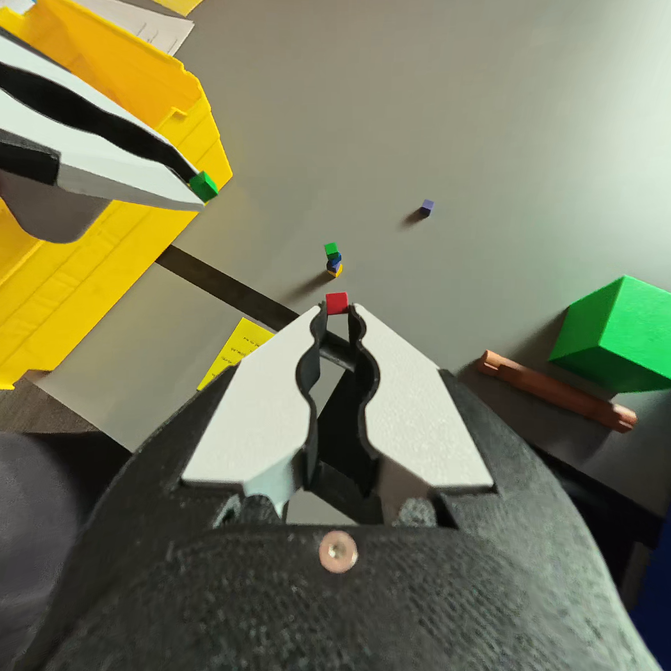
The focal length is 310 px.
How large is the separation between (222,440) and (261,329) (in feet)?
0.767

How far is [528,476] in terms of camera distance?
64 mm

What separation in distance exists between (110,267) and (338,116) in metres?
0.288

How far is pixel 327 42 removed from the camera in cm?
38.7

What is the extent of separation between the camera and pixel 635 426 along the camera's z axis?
25.7 cm

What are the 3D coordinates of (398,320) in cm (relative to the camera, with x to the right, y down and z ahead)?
(5.9, -1.4, 29.4)

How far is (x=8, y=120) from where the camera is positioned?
111 mm

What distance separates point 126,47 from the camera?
273mm

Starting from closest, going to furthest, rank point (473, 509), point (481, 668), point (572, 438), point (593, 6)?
1. point (481, 668)
2. point (473, 509)
3. point (572, 438)
4. point (593, 6)

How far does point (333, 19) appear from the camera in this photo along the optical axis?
15.60 inches

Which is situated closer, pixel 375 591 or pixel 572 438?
pixel 375 591

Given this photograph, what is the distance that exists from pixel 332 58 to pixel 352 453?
450mm

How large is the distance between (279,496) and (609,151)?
1.478 ft

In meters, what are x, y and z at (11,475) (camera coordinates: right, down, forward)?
(-0.247, 0.107, 0.243)

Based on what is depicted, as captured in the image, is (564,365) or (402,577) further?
(564,365)

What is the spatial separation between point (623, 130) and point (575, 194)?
98 mm

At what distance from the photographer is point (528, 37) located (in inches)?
14.47

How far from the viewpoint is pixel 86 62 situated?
0.337 metres

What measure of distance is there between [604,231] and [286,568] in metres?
0.394

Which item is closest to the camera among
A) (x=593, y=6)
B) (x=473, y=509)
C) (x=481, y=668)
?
(x=481, y=668)

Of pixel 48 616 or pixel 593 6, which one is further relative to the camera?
pixel 593 6

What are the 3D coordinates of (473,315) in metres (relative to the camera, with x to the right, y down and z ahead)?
(0.128, -0.018, 0.290)

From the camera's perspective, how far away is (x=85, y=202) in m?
0.146
